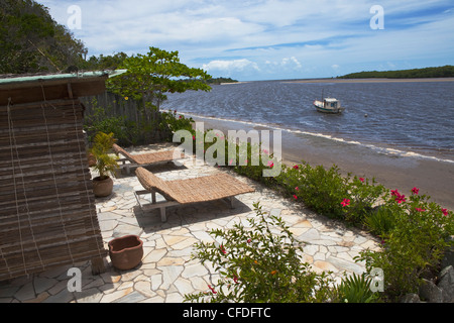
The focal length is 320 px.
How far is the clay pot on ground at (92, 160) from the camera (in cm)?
886.7
